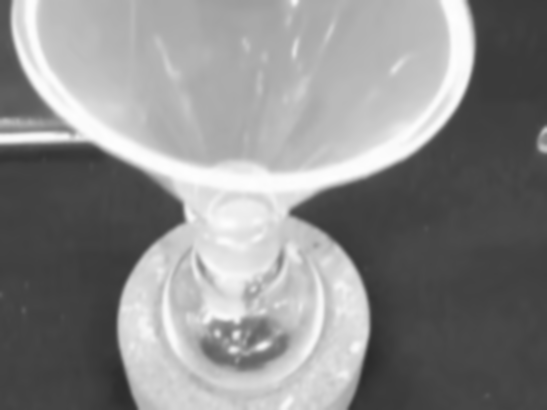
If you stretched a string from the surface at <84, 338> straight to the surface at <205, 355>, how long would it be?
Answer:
5.9 cm
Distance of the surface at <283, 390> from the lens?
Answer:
26.0 cm
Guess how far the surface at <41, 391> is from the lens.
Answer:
29.1 cm
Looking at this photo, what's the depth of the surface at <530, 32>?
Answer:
38.9 cm
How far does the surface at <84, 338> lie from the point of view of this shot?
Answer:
30.2 cm
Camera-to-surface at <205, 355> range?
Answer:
26.2 cm
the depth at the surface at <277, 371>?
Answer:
26.1 cm
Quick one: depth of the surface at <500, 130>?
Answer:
35.6 cm
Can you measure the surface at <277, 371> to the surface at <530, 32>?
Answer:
21.1 cm
